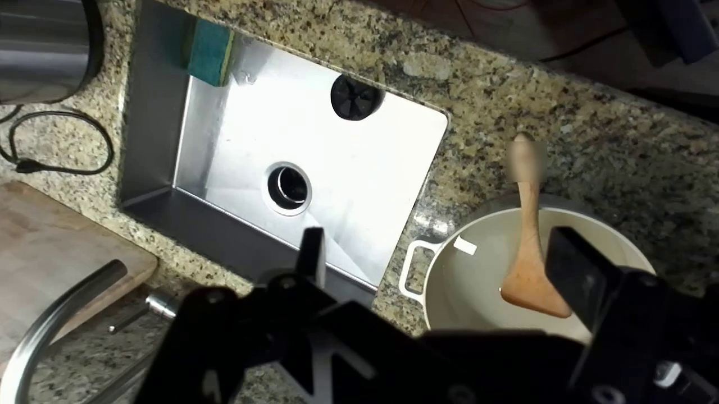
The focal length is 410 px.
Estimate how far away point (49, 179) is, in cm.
81.7
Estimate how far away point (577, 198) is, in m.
0.506
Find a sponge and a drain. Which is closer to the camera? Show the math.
Sponge: at (213, 38), depth ≈ 75.2 cm
Drain: at (288, 183), depth ≈ 82.8 cm
Compare the depths: 75.2 < 82.8
Closer: sponge
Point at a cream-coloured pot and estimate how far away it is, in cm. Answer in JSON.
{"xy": [463, 303], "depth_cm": 57.5}
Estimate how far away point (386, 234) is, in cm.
78.0
